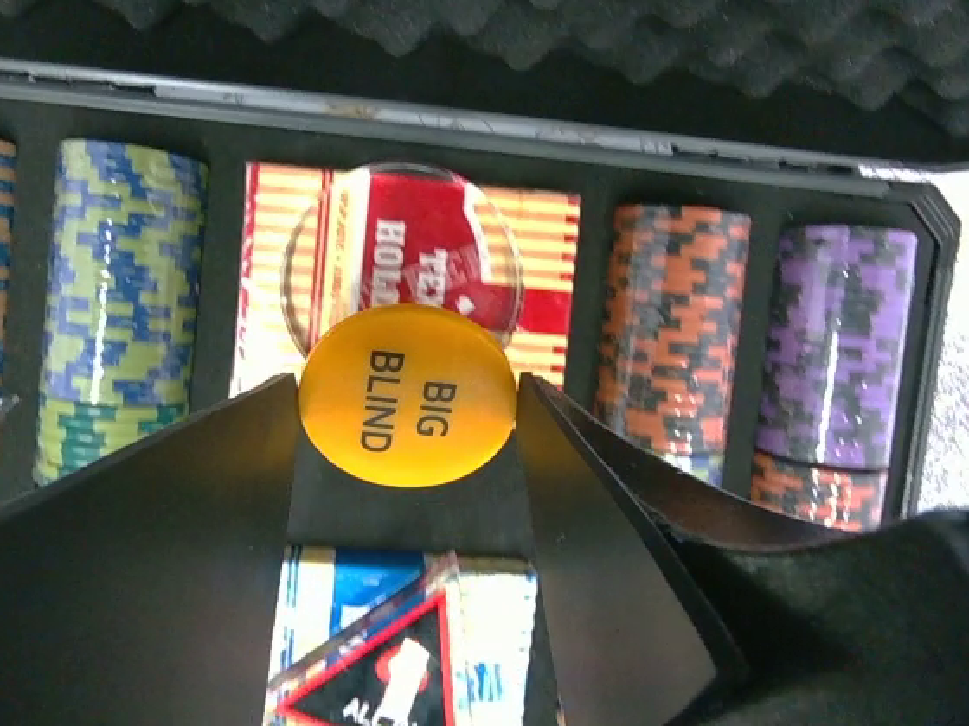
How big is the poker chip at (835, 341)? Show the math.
Actual span ≈ 6.7 cm
Edges: (819, 464), (851, 226)
Apparent span = sqrt((851 - 819)^2 + (464 - 226)^2) = 240 px
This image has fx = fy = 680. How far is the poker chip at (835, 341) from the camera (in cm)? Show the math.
Depth = focal length * actual span / apparent span = 680 * 6.7 / 240 = 19.0 cm
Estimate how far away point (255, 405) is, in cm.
11.9
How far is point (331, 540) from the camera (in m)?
0.19
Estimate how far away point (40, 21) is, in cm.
17.2
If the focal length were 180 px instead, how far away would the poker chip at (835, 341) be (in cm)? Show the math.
Depth = focal length * actual span / apparent span = 180 * 6.7 / 240 = 5.0 cm
